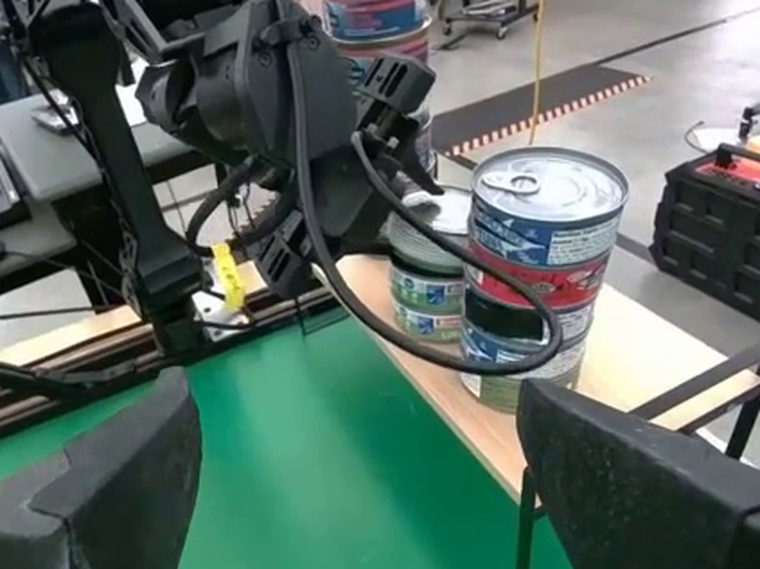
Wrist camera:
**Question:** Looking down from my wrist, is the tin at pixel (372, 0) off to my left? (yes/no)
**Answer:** No.

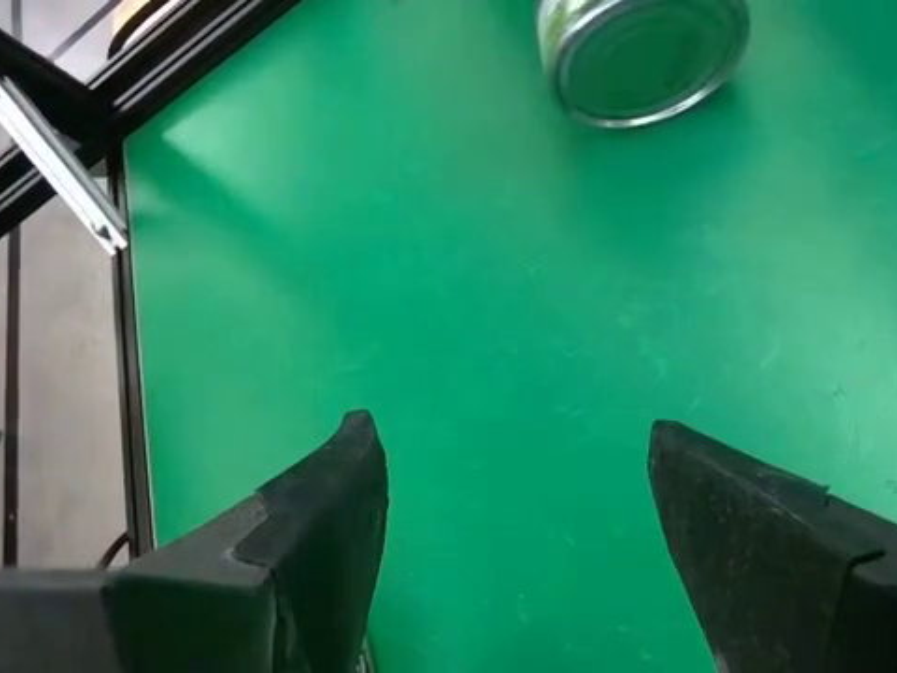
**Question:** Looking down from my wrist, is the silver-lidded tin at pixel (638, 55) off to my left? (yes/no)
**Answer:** No.

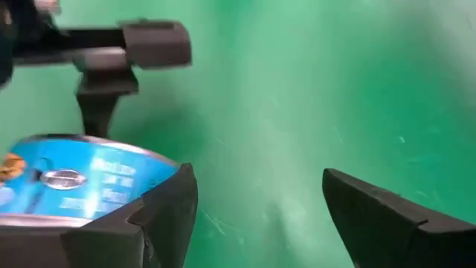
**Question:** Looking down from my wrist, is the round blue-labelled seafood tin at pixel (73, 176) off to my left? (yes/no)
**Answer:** Yes.

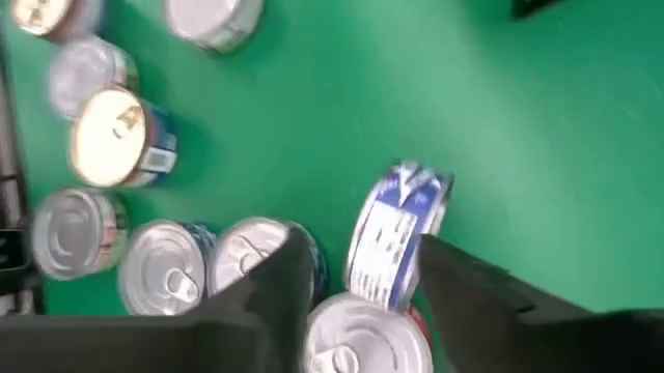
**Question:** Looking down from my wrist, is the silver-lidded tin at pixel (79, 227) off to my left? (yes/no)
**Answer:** Yes.

